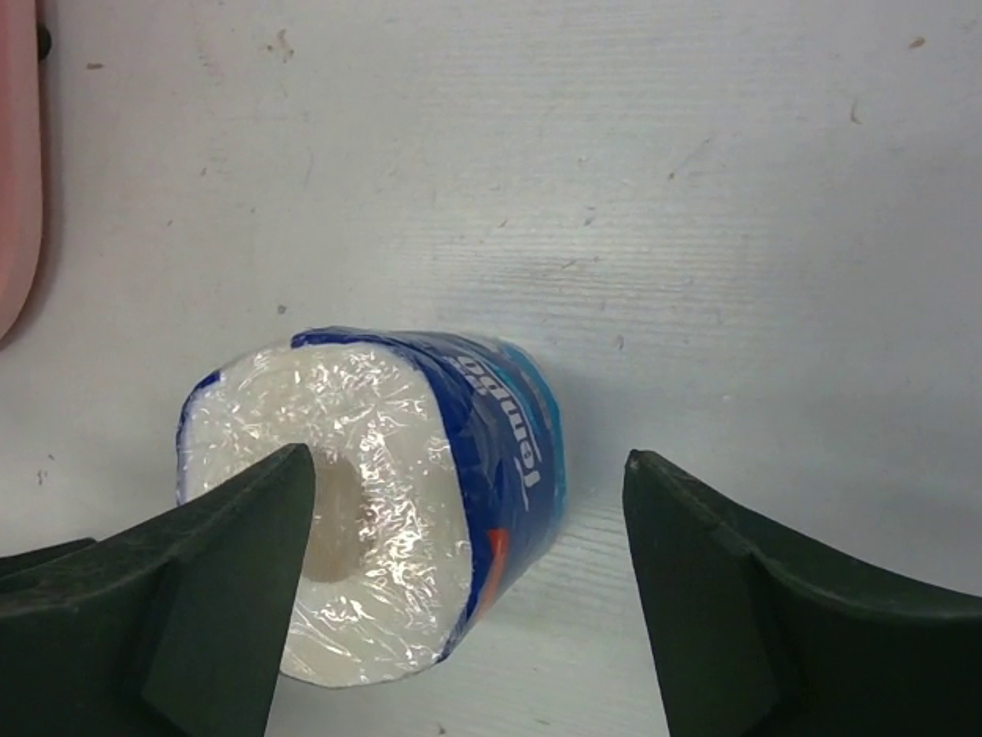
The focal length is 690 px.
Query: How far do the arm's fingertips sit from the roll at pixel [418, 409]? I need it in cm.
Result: 4.0 cm
